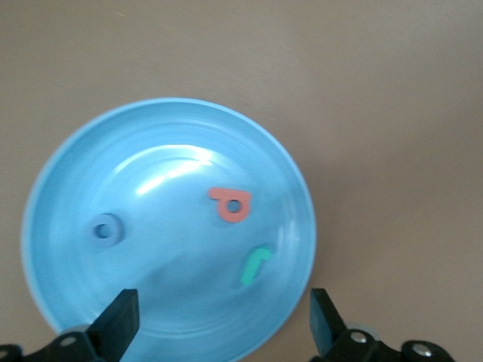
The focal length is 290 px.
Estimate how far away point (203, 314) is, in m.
0.225
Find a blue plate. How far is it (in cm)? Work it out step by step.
Pixel: (166, 151)
Edges: (22, 230), (315, 230)
Size in pixels = 315 − 22 = 293 px
Physical size ≈ 20.0 cm
Depth = focal length × physical size ÷ size in pixels = 290 × 20.0 ÷ 293 = 19.8 cm
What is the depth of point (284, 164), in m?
0.224
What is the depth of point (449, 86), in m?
0.261
